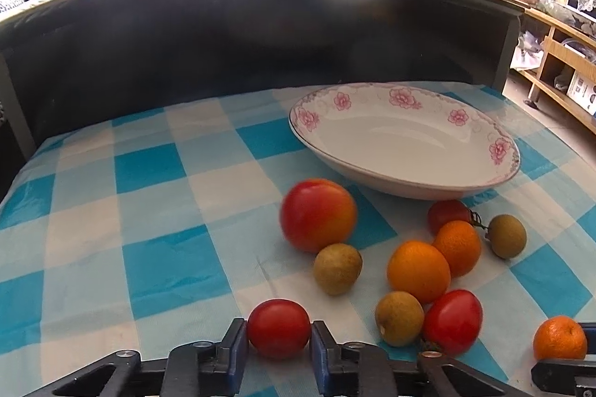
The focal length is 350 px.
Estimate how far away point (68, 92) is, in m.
0.275
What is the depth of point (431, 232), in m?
0.219
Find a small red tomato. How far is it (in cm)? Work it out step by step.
Position in the image: (278, 327)
Edge pixels: (278, 298), (278, 360)
Span in the image = 360 - 298 = 62 px
Real span ≈ 2.7 cm
Distance from the camera = focal length · real span / span in the image = 350 · 2.7 / 62 = 15.2 cm
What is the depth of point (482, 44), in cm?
35.0
